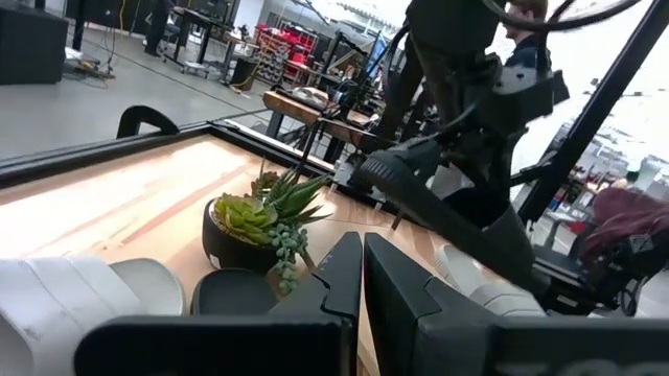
<question>How far across, left or right, is the small potted succulent from the jaws?</question>
<answer>0.094 metres left</answer>
<question>In the direction the gripper is pointing, how far off is the small potted succulent?</question>
<answer>about 0.210 metres</answer>
